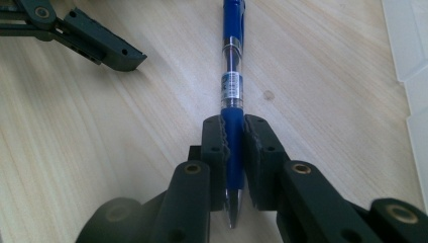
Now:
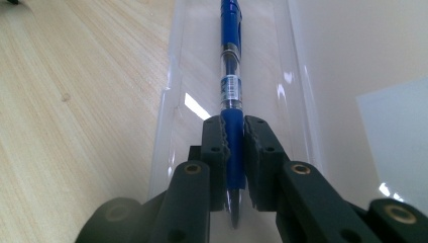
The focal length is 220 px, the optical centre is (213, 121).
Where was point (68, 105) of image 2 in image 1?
[273, 105]
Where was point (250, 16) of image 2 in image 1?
out of view
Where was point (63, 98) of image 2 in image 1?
[265, 96]
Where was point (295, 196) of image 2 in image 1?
on the gripper
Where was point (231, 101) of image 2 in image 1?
moved
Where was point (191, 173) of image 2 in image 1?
on the gripper
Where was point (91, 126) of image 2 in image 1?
[309, 131]
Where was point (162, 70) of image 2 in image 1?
[375, 73]
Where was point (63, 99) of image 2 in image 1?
[265, 97]
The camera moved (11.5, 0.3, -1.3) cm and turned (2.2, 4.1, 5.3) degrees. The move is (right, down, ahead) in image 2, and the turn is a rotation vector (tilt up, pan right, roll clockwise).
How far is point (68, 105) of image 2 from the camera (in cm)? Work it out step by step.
In image 1: (273, 105)
Lens distortion: small
With the camera's turn undone = (273, 105) rotated by (-2.2, -4.1, -5.3) degrees = (255, 109)
Parallax in x = 255 - 68 = 187 px
Pixels from centre = 255 - 213 = 42 px
Depth = (focal length * move right - pixels from centre * move ahead) / parallax = (220 * 11.5 - 42 * (-1.3)) / 187 = (2530 - (-54.6)) / 187 = 2584.6 / 187 = 13.8 cm
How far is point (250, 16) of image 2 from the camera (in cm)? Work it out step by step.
In image 1: out of view, so can't triangulate
Depth by eye ≈ 16.1 cm
